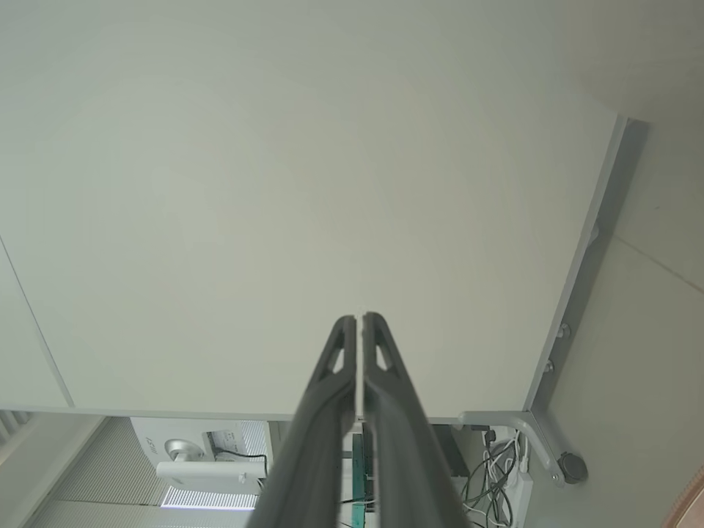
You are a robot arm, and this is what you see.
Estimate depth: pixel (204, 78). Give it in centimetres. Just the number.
59

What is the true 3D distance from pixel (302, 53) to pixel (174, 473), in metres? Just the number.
1.31

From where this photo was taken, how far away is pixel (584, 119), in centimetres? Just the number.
62

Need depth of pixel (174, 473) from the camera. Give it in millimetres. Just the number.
1190

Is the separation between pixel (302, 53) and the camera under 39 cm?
No

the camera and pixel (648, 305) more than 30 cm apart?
Yes

